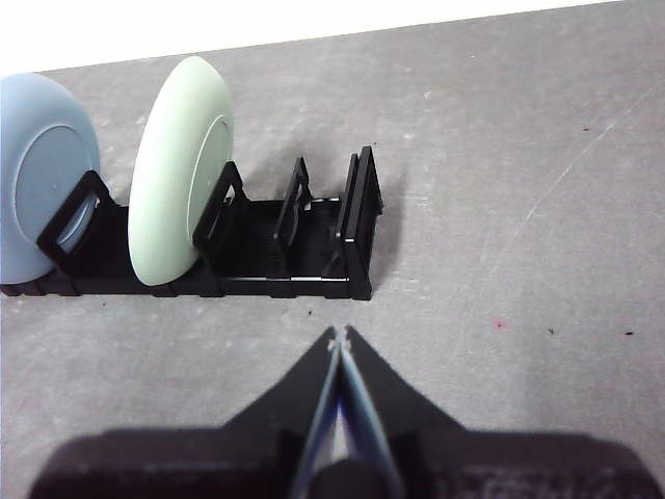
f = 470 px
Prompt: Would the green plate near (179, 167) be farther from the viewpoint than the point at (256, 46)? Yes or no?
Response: no

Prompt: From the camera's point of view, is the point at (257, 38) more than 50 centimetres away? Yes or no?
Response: yes

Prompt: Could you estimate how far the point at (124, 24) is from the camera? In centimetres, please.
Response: I'd say 81.7 centimetres.

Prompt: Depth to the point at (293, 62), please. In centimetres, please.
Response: The depth is 72.9 centimetres.

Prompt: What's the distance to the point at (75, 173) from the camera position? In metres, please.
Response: Close to 0.477 metres.

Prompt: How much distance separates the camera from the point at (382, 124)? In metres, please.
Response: Somewhere near 0.581 metres.

